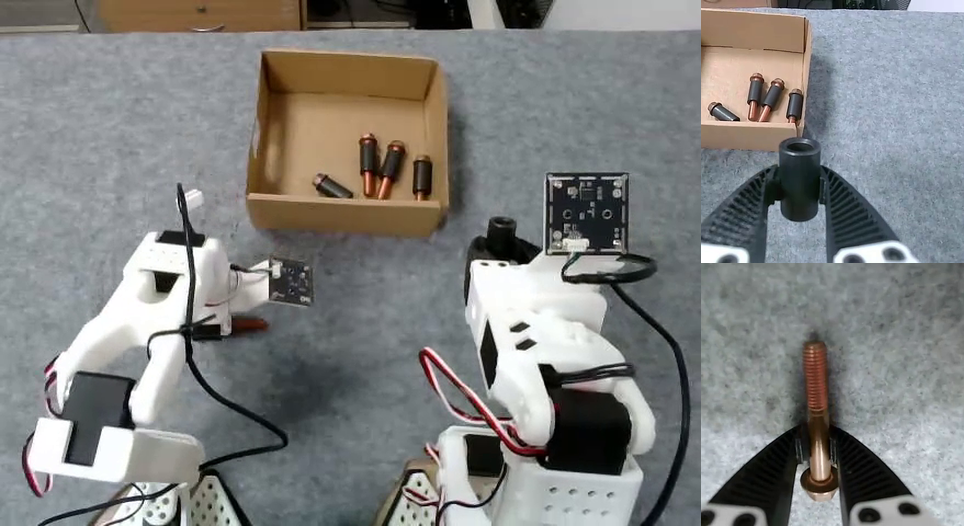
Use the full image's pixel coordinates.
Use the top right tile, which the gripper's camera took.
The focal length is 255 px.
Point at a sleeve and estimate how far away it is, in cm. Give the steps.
Pixel: (799, 169)
Opposite edges: (799, 137), (799, 221)
Span in pixels = 221 - 137 = 84 px
True span ≈ 4.4 cm
Distance = focal length · true span / span in pixels = 255 · 4.4 / 84 = 13.4 cm
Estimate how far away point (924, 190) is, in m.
0.308
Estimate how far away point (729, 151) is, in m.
0.330
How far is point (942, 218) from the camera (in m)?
0.294
